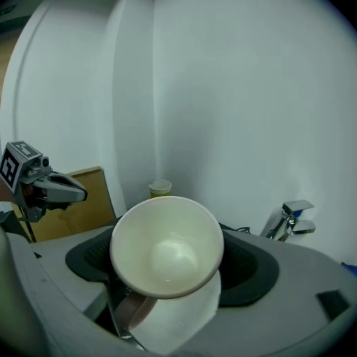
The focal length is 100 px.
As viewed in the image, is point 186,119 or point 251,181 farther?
point 186,119

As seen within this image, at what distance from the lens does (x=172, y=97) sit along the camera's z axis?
0.368m

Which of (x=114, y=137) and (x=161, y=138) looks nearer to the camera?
(x=114, y=137)

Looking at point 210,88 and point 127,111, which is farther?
point 127,111

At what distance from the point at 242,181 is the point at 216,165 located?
9.7 centimetres

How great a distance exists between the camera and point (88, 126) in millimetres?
470

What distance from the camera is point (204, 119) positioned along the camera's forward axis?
1.055 feet

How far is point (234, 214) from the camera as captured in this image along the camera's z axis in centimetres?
33.9

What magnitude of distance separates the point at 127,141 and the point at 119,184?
20.2 cm

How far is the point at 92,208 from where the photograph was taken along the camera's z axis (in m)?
0.579

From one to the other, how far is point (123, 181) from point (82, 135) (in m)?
0.439

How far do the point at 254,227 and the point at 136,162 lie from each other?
21.09 inches

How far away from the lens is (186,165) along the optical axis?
423 millimetres

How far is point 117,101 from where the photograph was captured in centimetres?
32.5

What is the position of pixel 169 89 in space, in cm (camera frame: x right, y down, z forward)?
(-2.8, -36.9, 35.8)

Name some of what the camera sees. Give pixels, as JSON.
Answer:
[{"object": "cup", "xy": [167, 247]}]

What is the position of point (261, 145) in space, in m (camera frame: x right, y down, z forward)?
(0.225, -0.085, 0.241)

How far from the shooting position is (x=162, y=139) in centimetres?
46.5
